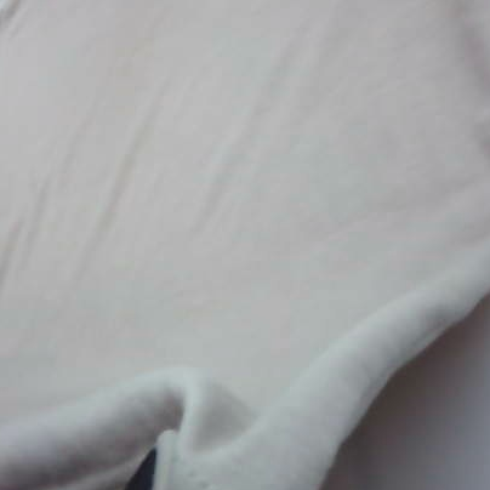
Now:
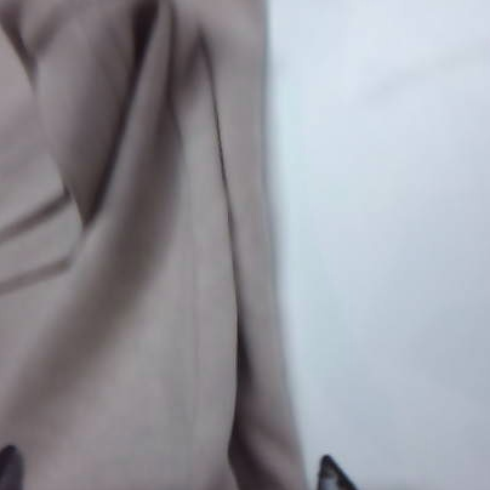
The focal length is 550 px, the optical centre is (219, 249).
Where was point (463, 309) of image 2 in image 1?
out of view
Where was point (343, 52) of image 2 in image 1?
out of view
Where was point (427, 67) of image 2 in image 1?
out of view
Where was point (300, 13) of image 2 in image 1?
out of view
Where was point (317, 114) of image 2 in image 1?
out of view
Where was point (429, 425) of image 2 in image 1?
out of view
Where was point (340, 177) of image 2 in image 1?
out of view
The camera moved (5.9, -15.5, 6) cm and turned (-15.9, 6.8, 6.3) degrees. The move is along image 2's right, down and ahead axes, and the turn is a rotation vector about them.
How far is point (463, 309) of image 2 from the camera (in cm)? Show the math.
Match in image 1: out of view, so can't triangulate
Depth by eye ≈ 11.1 cm
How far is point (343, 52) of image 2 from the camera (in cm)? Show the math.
Match in image 1: out of view, so can't triangulate
Depth by eye ≈ 12.7 cm
